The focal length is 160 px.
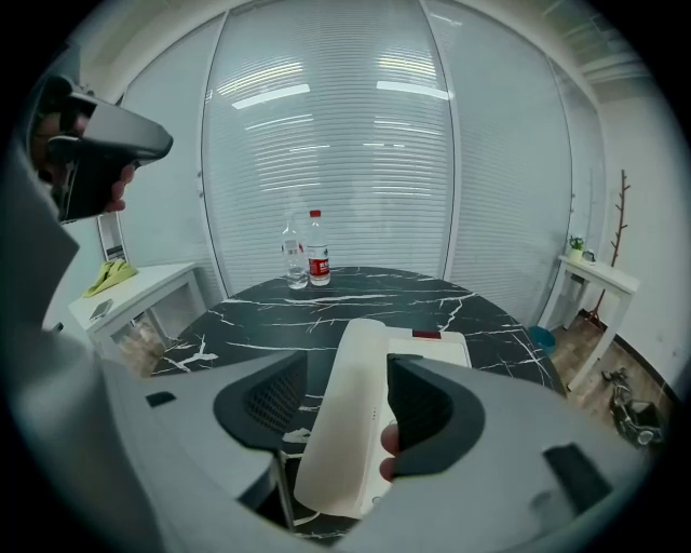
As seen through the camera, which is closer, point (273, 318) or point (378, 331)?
point (378, 331)

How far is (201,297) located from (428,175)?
1229mm

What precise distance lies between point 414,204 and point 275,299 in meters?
0.597

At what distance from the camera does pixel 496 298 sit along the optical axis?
72.4 cm

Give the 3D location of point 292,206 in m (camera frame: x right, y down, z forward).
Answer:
(-0.217, -0.264, 0.603)

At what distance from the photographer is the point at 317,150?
1.703 ft

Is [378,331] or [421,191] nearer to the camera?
[378,331]

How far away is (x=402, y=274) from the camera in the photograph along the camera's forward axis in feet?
1.855

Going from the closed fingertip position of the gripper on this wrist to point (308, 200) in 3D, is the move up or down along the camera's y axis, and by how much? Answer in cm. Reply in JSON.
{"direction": "up", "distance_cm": 33.6}

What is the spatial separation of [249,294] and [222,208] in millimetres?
466

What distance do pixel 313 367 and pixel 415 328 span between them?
8.07 inches

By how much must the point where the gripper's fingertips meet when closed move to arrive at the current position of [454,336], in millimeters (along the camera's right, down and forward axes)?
(146, 29, 73)

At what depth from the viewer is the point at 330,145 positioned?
51.1 centimetres

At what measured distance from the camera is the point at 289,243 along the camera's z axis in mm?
432

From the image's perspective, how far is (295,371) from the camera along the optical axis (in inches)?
3.47

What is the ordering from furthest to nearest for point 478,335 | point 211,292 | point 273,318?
point 211,292
point 273,318
point 478,335

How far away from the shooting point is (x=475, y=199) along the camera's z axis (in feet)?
1.786

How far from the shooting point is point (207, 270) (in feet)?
2.283

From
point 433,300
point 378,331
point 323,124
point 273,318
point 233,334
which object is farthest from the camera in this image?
point 323,124

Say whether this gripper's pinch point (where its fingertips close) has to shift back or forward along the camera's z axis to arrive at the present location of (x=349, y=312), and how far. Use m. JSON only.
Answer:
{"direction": "forward", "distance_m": 0.258}

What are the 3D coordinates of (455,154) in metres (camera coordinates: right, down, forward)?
(0.425, -0.463, 0.481)

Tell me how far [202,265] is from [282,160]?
661 millimetres

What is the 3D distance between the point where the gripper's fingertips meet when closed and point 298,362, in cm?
2.7

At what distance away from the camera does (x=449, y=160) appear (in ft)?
1.655

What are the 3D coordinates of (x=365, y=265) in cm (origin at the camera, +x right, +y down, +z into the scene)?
(8.1, -3.3, 68.8)

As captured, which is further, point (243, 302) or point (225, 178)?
point (225, 178)

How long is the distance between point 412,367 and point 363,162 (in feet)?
2.131
